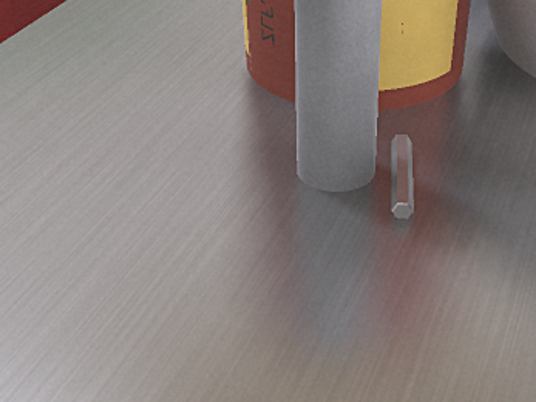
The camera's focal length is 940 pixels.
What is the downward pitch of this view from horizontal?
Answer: 33°
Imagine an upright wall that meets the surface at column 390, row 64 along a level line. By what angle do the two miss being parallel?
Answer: 1°
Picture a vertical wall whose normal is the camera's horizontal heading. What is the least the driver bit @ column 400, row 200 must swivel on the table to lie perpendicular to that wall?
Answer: 7°
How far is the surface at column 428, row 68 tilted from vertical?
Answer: 1°
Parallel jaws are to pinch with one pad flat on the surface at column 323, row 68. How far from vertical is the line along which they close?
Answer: 90°
